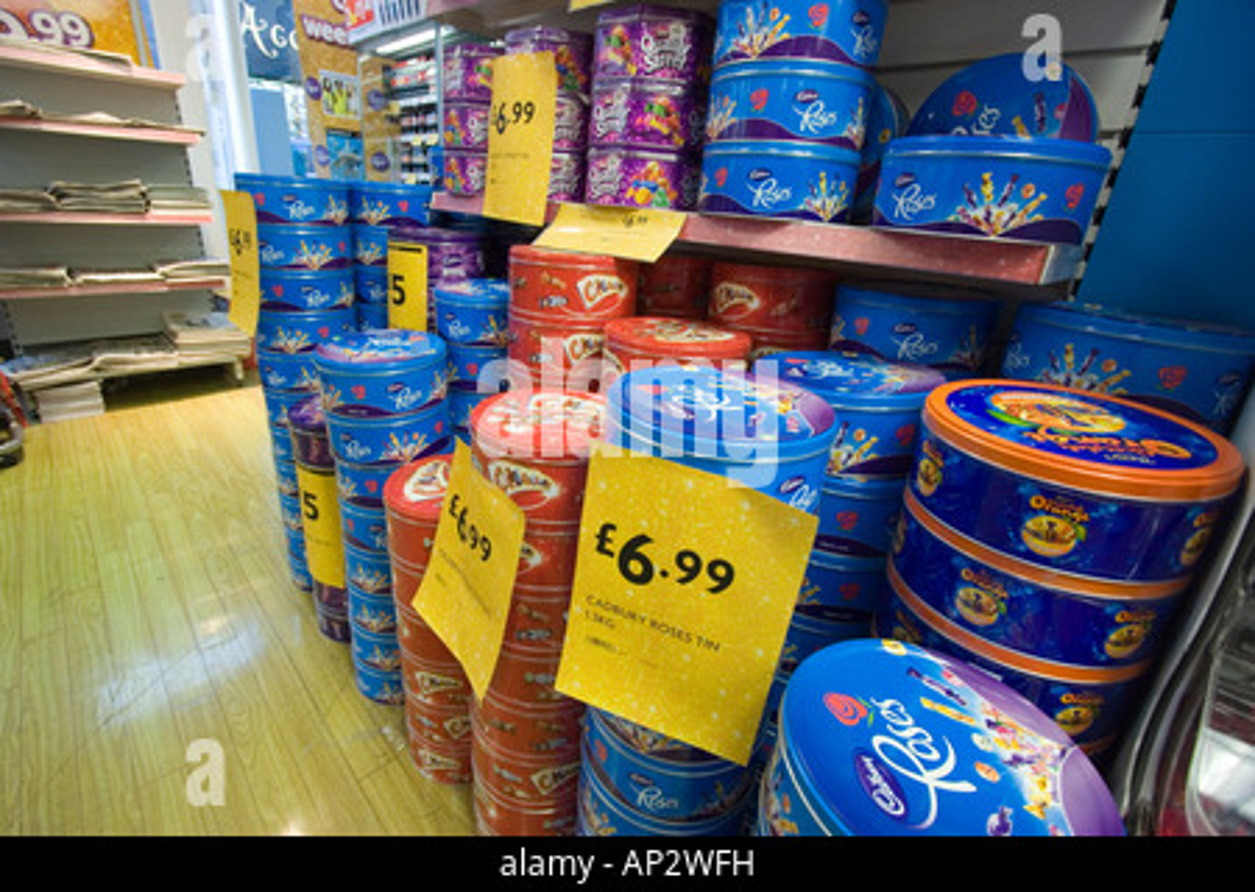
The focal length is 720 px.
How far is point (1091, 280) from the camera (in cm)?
98.6
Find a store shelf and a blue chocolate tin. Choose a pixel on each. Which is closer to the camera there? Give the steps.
Store shelf: pixel (857, 249), depth ≈ 88.3 cm
Blue chocolate tin: pixel (921, 754), depth ≈ 56.8 cm
Compare the depths: 56.8 < 88.3
Closer to the camera: blue chocolate tin
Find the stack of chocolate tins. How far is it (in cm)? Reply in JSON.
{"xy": [539, 614], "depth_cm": 89.6}
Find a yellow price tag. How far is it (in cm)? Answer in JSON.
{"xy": [681, 600], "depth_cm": 66.9}
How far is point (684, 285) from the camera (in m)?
1.228
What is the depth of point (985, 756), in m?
0.572
